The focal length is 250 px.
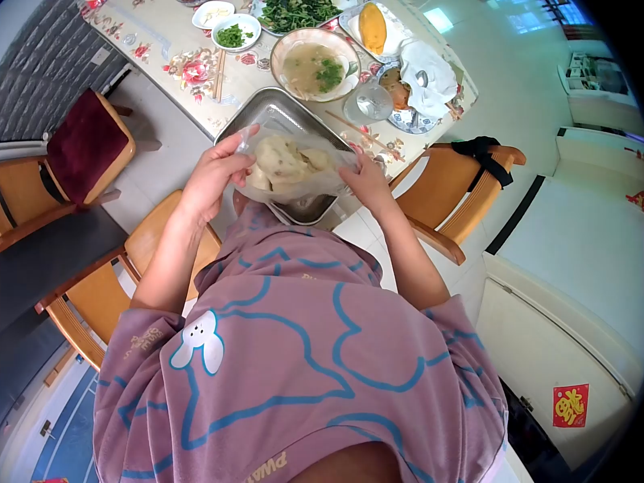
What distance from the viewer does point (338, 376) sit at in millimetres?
169

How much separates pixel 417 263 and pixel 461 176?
0.492m

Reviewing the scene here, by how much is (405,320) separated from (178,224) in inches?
11.24

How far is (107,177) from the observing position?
66.4 cm

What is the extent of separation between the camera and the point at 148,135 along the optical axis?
0.994 meters

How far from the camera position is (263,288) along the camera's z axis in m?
0.249

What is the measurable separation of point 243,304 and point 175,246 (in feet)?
0.441

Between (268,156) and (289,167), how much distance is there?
0.040 meters

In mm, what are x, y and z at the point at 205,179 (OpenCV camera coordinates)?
(-140, -77, 272)

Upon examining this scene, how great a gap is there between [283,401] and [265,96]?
521 mm

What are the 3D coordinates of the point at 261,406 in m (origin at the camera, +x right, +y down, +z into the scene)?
(-0.038, 0.114, 0.140)

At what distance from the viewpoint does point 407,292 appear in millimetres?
375

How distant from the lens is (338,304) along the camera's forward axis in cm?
24.7

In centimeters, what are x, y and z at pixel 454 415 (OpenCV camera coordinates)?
(11.9, 14.2, 14.7)

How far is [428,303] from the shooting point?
0.355 m

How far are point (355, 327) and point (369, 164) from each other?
0.294 metres

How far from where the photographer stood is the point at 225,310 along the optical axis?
8.15 inches

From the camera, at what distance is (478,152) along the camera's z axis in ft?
1.840
